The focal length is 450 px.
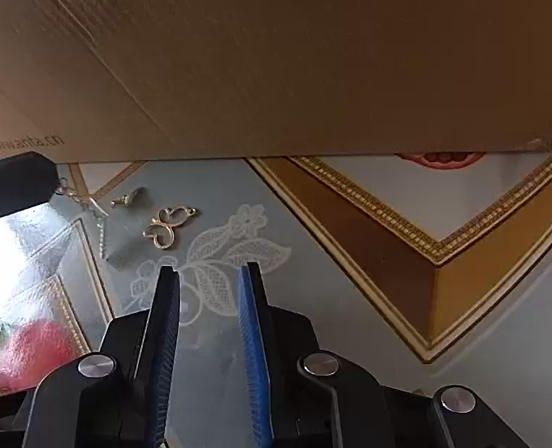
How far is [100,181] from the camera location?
0.206 metres

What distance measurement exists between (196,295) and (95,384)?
0.263ft

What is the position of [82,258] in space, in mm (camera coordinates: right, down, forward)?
(-85, 17, 184)

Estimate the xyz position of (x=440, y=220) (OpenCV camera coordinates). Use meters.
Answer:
(0.053, 0.000, 0.135)

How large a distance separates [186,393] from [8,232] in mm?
152

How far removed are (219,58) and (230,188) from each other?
61 millimetres

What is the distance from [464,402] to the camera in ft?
0.238

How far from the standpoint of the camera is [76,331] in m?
0.164

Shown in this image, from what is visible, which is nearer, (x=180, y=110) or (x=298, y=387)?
(x=298, y=387)

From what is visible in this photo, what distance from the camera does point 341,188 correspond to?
0.510 ft

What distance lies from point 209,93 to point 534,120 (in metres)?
0.106

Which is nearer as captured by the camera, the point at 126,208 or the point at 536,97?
the point at 536,97

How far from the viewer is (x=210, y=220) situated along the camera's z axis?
0.554ft

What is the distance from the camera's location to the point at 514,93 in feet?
0.357

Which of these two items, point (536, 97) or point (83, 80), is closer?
point (536, 97)

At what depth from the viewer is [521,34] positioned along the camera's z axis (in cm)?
8.9

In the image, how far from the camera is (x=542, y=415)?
93mm

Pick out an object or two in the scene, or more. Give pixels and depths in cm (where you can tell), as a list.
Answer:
- gold looped charm [171,222]: 17.5 cm
- thin chain earring [100,218]
